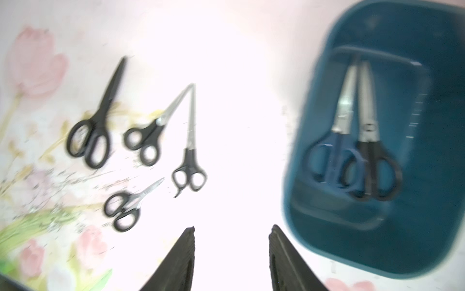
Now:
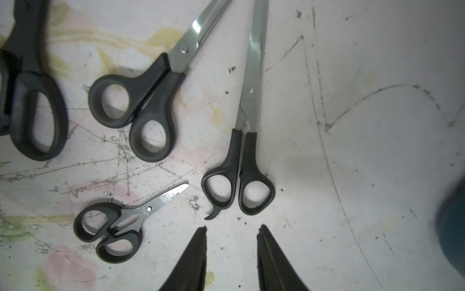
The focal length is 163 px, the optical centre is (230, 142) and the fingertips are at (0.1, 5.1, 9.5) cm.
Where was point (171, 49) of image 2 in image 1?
[158, 117]
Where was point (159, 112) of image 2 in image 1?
[152, 143]
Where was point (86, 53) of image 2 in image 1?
[123, 119]
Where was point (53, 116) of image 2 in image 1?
[104, 146]
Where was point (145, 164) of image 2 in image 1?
[144, 169]
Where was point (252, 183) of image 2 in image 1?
[195, 174]
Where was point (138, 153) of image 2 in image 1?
[142, 162]
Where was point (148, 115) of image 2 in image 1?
[147, 144]
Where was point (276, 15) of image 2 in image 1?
[199, 103]
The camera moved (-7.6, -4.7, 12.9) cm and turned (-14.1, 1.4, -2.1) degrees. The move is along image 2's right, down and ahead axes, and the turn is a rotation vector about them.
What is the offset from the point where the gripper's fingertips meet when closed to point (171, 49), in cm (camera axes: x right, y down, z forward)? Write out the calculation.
Match in image 1: (158, 117)
Lens distortion: small, but non-square pixels can throw off triangulation
Depth: about 10.1 cm
Right of the camera: about -3.6 cm
Down from the camera: about -5.4 cm
From the fingertips = (right, down, depth) - fingertips = (-3.6, -5.4, 10.1) - (0.1, 5.1, 9.5) = (-3.7, -10.5, 0.6) cm
Between the fingers? no
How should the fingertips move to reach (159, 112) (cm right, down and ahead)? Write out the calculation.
Match in image 1: (152, 143)
Lens distortion: small
Without the rotation = (152, 143) rotated by (14.1, -1.4, 2.1) degrees = (145, 99)
Disparity in x = 145 - 159 = -14 px
Pixels from centre = 145 - 230 = -85 px
Depth = (focal length * move right - pixels from centre * move ahead) / disparity = (163 * (-7.6) - (-85) * 12.9) / (-14) = (-1238.8 - (-1096.5)) / (-14) = -142.3 / (-14) = 10.2 cm
Right of the camera: about -4.5 cm
Down from the camera: about -1.7 cm
From the fingertips = (right, down, depth) - fingertips = (-4.5, -1.7, 10.2) - (0.1, 5.1, 9.5) = (-4.6, -6.8, 0.7) cm
Between the fingers? no
